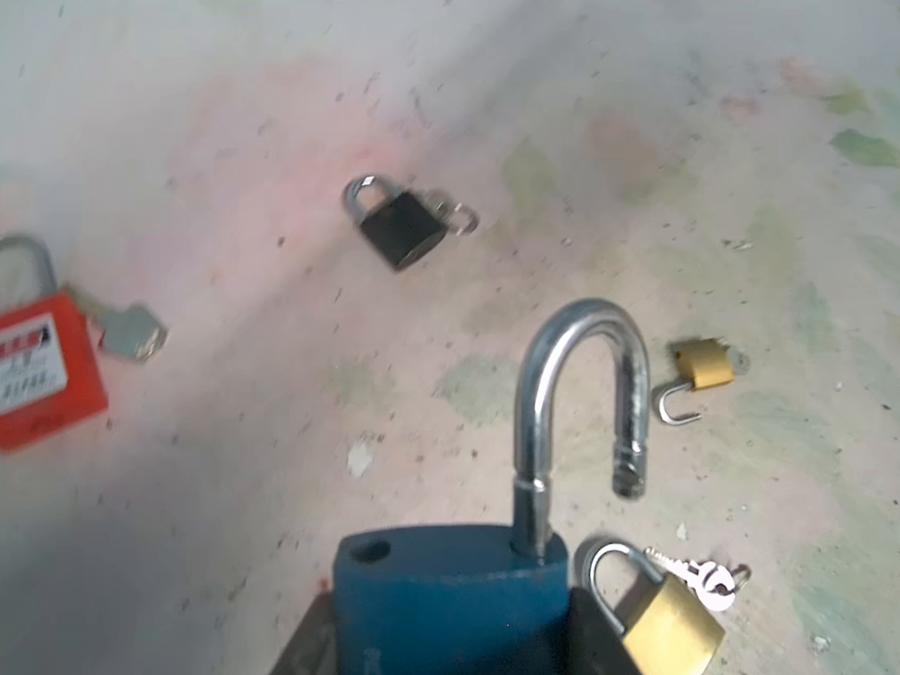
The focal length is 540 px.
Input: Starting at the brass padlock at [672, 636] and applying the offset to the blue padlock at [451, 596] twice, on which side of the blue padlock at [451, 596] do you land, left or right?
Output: left
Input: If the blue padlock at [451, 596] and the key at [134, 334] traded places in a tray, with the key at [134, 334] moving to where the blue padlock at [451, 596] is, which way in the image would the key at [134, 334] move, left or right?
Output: right
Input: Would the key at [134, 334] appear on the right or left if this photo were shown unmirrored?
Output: left
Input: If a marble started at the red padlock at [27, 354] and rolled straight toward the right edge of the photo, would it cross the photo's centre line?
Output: yes
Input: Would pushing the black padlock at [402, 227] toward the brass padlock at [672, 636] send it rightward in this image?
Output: yes
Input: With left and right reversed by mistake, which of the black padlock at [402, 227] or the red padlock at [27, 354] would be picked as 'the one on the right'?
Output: the red padlock
